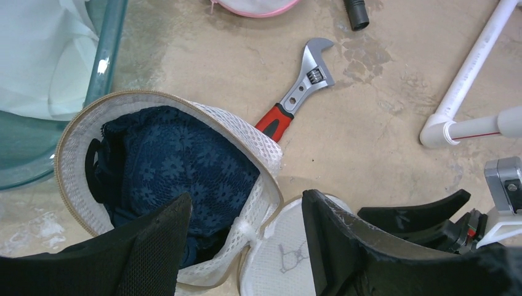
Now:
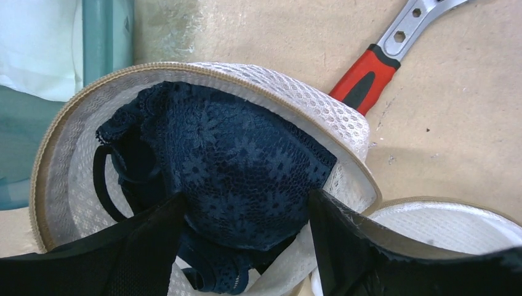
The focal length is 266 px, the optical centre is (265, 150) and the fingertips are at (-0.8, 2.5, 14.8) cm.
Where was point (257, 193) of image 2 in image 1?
[214, 183]
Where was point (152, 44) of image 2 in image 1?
[121, 85]
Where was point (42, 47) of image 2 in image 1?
[26, 73]
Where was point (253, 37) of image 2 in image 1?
[200, 90]
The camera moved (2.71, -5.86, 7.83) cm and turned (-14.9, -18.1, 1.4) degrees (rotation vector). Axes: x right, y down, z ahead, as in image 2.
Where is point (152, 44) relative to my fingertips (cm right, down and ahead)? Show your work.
Same point in image 1: (121, 85)
Lens distortion: small
Without the rotation = (121, 85) rotated by (14.9, 18.1, -1.4) degrees = (206, 20)
Parallax in x = 206 − 152 = 54 px
Pixels from centre = 206 − 265 = -59 px
Depth = (focal length × move right − pixels from centre × move ahead) / parallax = (266 × 2.71 − (-59) × 7.83) / 54 = (720.86 − (-461.97)) / 54 = 1182.83 / 54 = 21.9 cm
Right of the camera ≈ -9.3 cm
Down from the camera ≈ -8.9 cm
From the fingertips = (right, down, depth) − fingertips = (-9.3, -8.9, 21.9) − (-0.8, 2.5, 14.8) = (-8.5, -11.4, 7.1) cm
Between the fingers? no
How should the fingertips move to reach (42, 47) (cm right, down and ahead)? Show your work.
Same point in image 1: (26, 73)
Lens distortion: small
Without the rotation = (26, 73) rotated by (14.9, 18.1, -1.4) degrees = (130, 20)
Parallax in x = 130 − 42 = 88 px
Pixels from centre = 130 − 265 = -135 px
Depth = (focal length × move right − pixels from centre × move ahead) / parallax = (266 × 2.71 − (-135) × 7.83) / 88 = (720.86 − (-1057.05)) / 88 = 1777.91 / 88 = 20.2 cm
Right of the camera ≈ -17.2 cm
Down from the camera ≈ -8.0 cm
From the fingertips = (right, down, depth) − fingertips = (-17.2, -8.0, 20.2) − (-0.8, 2.5, 14.8) = (-16.4, -10.5, 5.4) cm
Between the fingers? no
